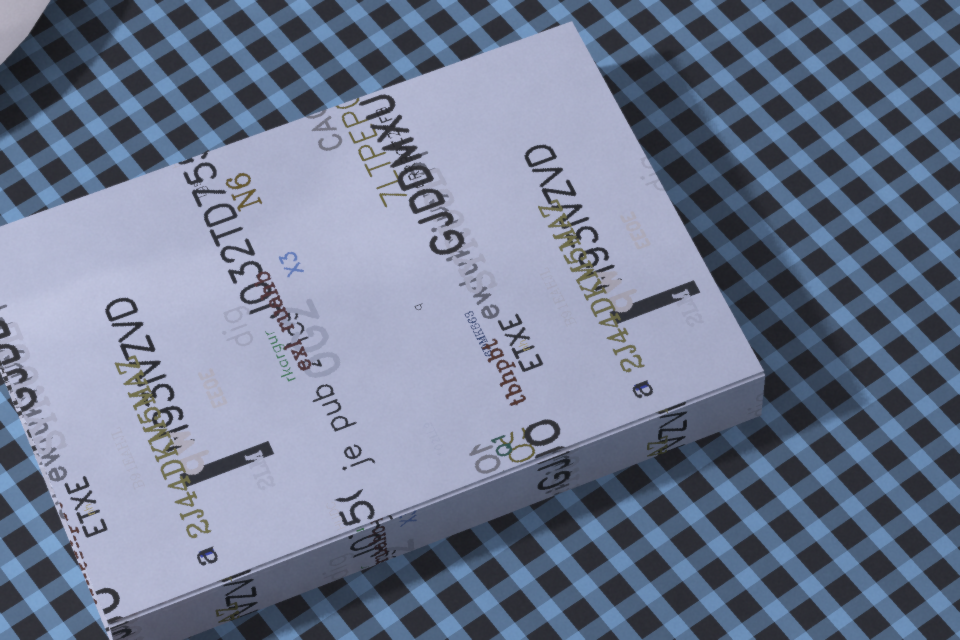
<question>How much distance separates the camera from point column 426, row 94? No need to be exact. Spell it out.</question>
<answer>ninety-six centimetres</answer>
<question>need distance point column 276, row 167 to point column 563, row 334
No need to be exact. Spell it out.</question>
<answer>ten centimetres</answer>
<question>distance camera point column 65, row 283
No need to be exact. Spell it out.</question>
<answer>ninety-three centimetres</answer>
<question>is point column 563, row 334 further away than 40 centimetres from cam</question>
<answer>yes</answer>
<question>Please tell me the depth of point column 750, row 555 as seen from the camera. No need to be exact. Spell it out.</question>
<answer>ninety centimetres</answer>
